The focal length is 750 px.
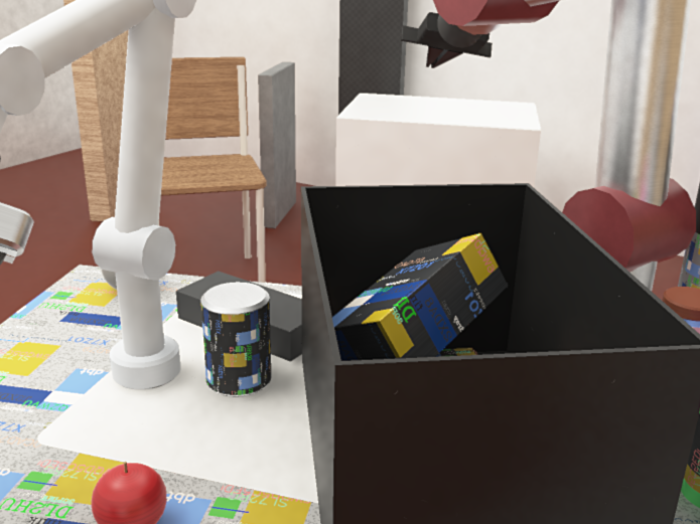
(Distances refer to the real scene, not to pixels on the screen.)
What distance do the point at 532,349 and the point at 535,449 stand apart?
333 mm

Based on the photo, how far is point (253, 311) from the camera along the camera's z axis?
2.614 feet

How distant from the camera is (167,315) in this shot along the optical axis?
1013 mm

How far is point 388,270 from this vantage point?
871 mm

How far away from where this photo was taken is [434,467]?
51.8 centimetres

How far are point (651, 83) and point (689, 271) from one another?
0.830 ft

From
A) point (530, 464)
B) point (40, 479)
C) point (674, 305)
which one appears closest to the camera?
point (530, 464)

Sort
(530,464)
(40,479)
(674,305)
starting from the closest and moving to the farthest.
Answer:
(530,464), (40,479), (674,305)

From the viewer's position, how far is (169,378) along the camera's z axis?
85.3cm

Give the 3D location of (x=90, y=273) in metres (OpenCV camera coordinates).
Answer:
(-0.391, 0.017, 1.136)

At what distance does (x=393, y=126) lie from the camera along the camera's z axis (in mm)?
2703

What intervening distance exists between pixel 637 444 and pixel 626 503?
54mm

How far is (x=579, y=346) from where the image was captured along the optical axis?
716mm

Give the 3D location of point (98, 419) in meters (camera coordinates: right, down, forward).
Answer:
(-0.264, 0.166, 0.791)

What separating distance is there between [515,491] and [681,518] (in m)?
0.232

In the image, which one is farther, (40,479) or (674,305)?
(674,305)

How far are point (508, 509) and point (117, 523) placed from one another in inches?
12.30

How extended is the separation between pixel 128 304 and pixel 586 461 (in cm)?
50.8

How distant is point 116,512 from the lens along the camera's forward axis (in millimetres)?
609

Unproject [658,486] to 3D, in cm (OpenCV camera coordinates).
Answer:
(22.7, 16.6, 55.0)

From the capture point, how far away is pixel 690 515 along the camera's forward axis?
671 millimetres
